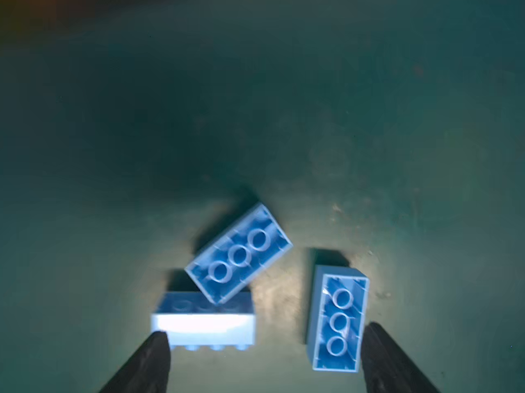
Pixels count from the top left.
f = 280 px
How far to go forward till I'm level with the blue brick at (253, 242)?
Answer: ~8.5 cm.
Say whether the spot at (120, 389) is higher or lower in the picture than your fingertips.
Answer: Lower.
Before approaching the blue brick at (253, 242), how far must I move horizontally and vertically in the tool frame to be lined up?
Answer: Left 0.4 cm, then down 3.7 cm.
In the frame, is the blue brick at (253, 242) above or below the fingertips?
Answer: Above.
